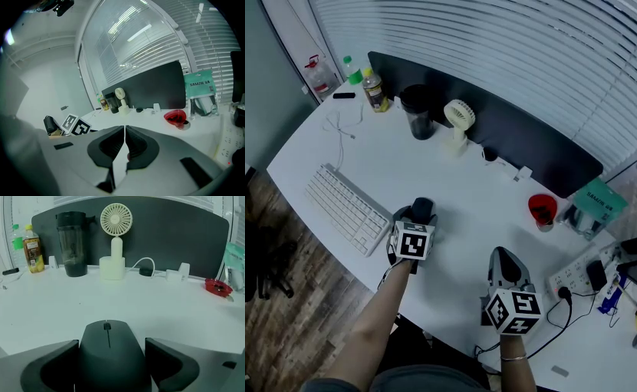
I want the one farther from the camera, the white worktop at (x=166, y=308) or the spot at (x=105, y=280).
the spot at (x=105, y=280)
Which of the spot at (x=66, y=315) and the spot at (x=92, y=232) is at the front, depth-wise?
the spot at (x=66, y=315)
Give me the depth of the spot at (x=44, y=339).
4.0 in
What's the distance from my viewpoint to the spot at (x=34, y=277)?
11.0 in
